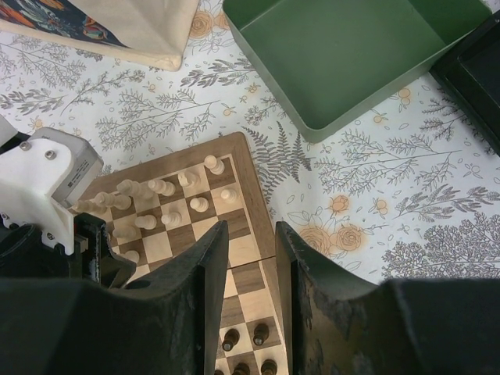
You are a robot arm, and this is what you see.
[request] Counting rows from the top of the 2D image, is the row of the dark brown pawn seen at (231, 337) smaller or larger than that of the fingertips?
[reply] larger
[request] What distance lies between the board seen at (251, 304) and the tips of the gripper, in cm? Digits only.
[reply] 20.2
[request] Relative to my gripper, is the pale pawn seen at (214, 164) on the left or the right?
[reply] left
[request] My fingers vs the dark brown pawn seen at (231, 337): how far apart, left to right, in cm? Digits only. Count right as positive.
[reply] -2.0
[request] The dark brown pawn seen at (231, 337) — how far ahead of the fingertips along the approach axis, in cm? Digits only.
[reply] 0.5
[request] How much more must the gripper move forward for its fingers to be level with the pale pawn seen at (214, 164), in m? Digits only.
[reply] 0.142
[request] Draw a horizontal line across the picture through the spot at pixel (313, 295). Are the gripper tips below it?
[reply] no
